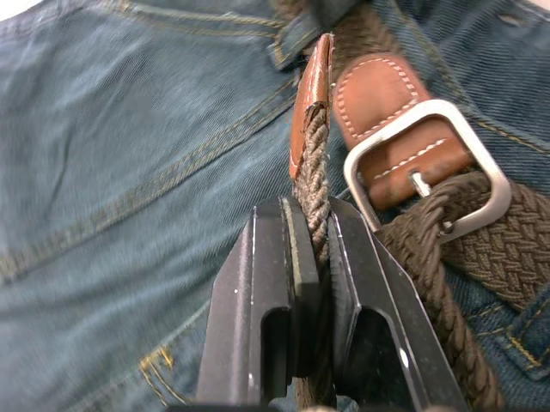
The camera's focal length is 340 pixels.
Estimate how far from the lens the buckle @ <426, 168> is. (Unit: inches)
4 in from the camera.

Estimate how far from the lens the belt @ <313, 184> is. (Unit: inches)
3 in from the camera.

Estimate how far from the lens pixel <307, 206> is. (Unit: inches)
3 in from the camera.

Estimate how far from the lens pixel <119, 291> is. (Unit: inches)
6 in from the camera.

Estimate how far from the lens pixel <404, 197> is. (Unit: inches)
4 in from the camera.

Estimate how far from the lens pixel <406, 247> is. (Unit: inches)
4 in from the camera.

